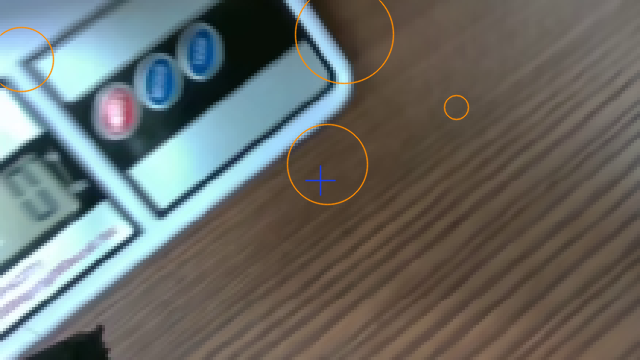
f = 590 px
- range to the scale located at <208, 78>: 17.5 centimetres
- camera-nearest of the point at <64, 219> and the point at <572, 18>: the point at <64, 219>
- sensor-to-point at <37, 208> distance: 17.3 centimetres
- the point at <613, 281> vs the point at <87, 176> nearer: the point at <87, 176>
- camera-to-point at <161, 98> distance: 17.4 centimetres
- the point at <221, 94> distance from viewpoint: 17.7 centimetres
